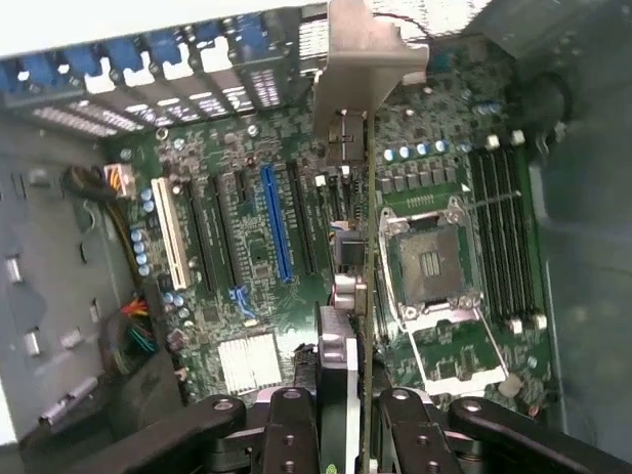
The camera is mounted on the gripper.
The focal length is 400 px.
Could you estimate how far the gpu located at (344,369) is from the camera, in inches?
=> 4.7
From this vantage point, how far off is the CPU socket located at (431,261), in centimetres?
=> 32.5
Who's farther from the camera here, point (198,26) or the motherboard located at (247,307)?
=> motherboard located at (247,307)
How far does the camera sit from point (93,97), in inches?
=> 8.5
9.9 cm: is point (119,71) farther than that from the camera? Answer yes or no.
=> Yes.
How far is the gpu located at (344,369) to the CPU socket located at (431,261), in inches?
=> 8.8
